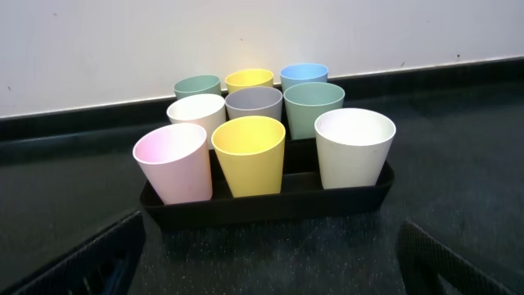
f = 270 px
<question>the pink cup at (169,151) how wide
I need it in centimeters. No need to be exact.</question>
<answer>7 centimetres</answer>
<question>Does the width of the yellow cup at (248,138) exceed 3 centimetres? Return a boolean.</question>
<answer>true</answer>
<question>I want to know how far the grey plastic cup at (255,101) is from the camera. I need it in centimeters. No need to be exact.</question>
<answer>38 centimetres</answer>
